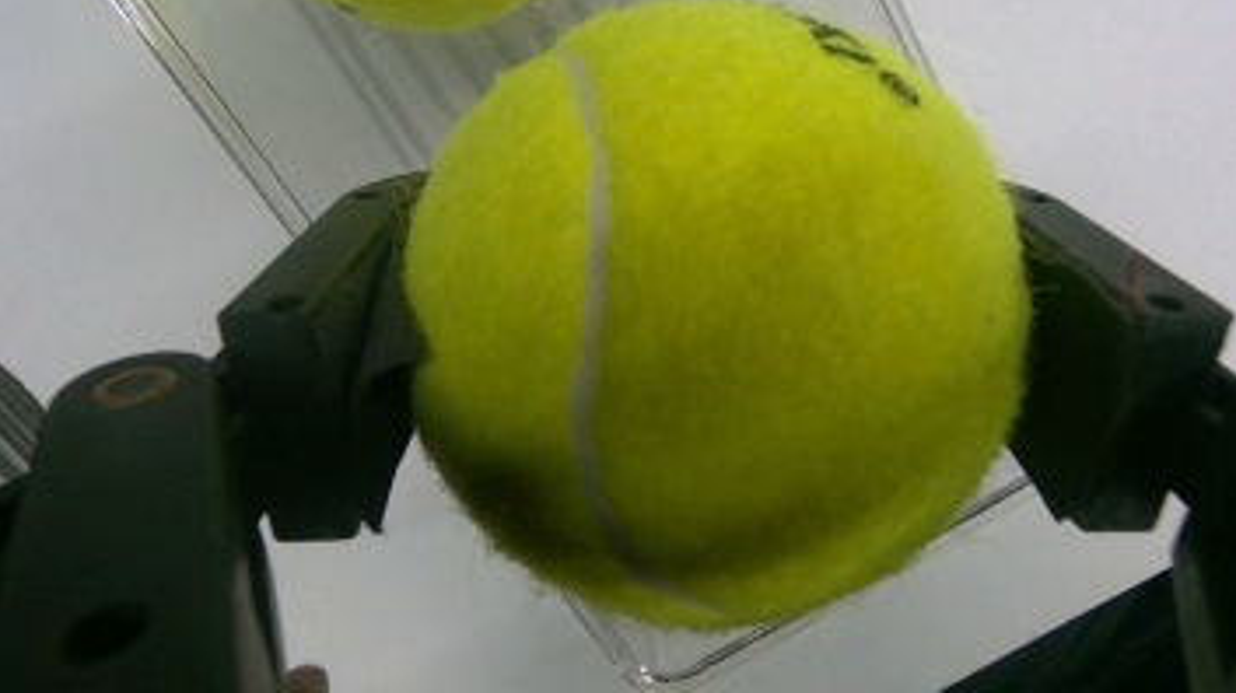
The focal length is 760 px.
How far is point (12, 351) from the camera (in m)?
0.190
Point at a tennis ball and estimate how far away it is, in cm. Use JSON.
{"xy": [712, 285], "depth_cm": 6.6}
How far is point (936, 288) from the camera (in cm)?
6.9
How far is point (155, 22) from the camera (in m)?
0.172
